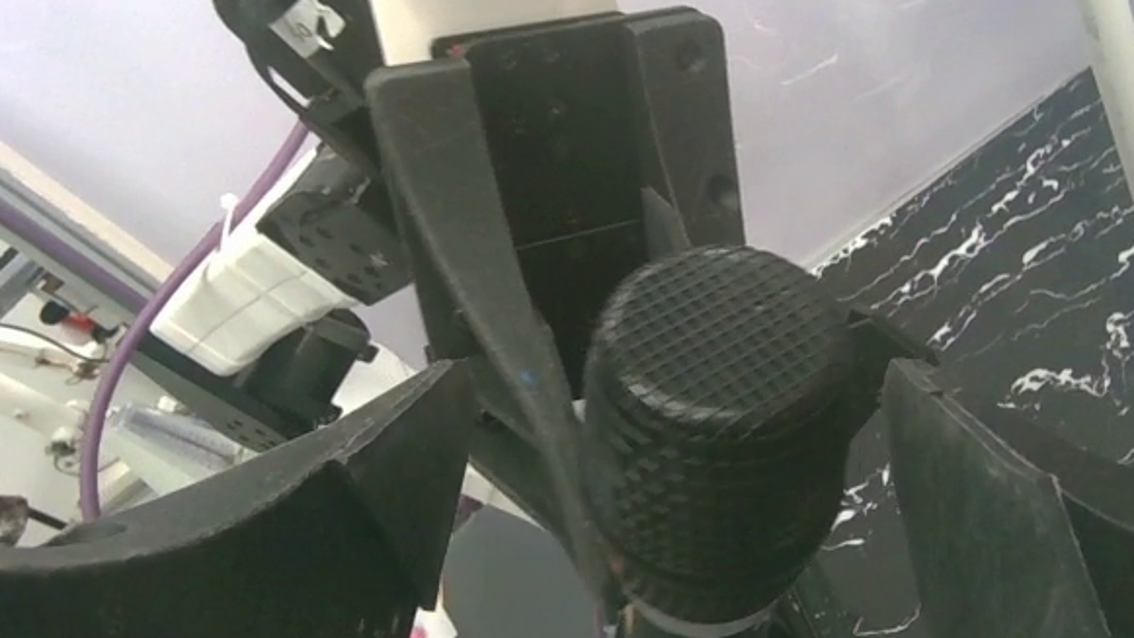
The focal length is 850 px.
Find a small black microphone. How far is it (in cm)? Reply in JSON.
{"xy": [719, 426], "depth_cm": 11.0}
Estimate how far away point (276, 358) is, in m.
0.498
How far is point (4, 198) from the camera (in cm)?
60.1
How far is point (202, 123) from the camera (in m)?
0.659
